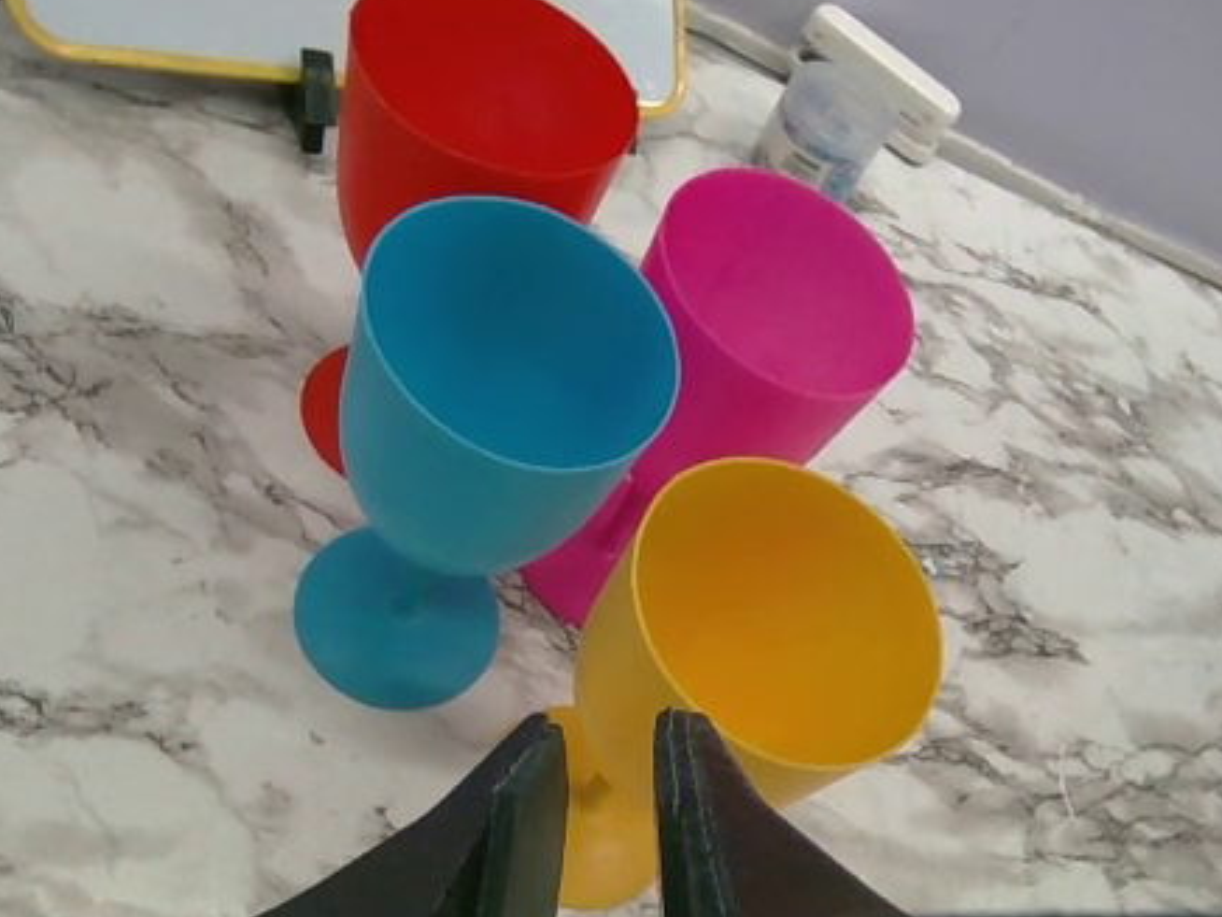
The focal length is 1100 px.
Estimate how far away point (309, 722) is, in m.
0.374
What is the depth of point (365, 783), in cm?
37.2
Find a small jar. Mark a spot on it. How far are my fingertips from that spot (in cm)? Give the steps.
Where the fingertips would meet: at (609, 735), depth: about 14.9 cm
Small jar: at (825, 133), depth: about 55.9 cm
Ahead = object depth - fingertip depth = 55.9 - 14.9 = 41.0 cm
Right of the fingertips: about 9.0 cm
Down from the fingertips: about -25.6 cm
Distance = sqrt(ahead^2 + right^2 + down^2) = sqrt(41.0^2 + 9.0^2 + (-25.6)^2) = 49.2 cm
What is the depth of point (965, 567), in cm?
52.3
